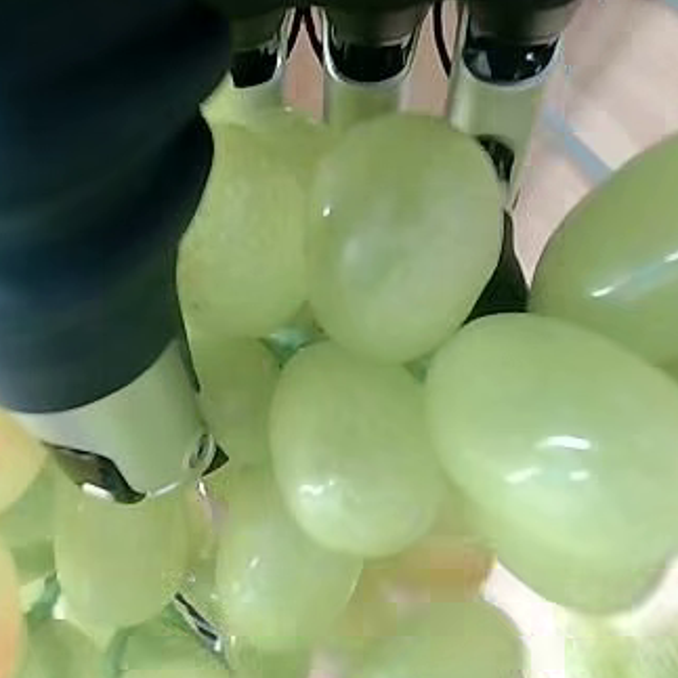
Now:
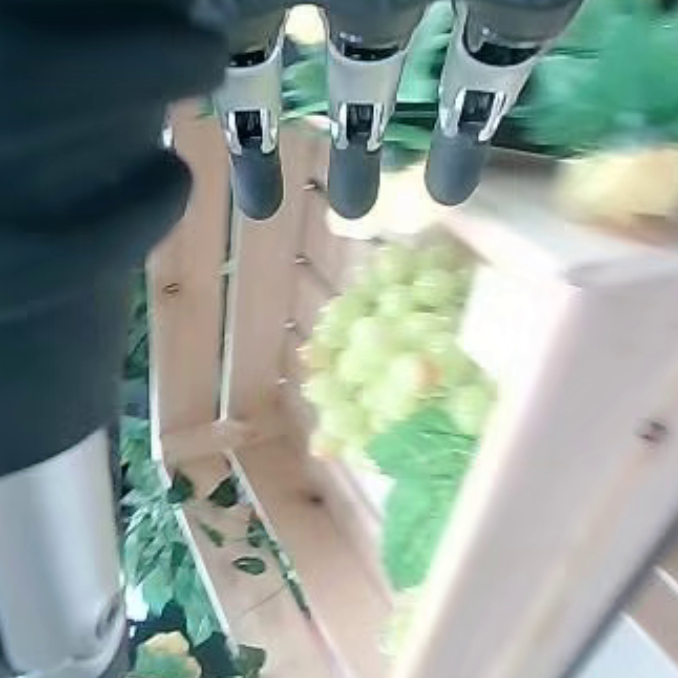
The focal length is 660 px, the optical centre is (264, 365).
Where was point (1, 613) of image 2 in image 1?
moved
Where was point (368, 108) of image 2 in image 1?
moved
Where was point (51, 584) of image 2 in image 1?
moved
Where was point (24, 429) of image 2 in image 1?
on the gripper
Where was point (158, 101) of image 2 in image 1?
on the gripper
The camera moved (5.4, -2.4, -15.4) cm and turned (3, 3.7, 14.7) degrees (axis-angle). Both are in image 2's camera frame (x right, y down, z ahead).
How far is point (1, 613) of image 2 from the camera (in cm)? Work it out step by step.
In image 1: it moved, so can't triangulate
Estimated depth ≈ 7.7 cm
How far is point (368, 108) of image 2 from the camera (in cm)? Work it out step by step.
In image 1: it moved, so can't triangulate
Estimated depth ≈ 15.0 cm
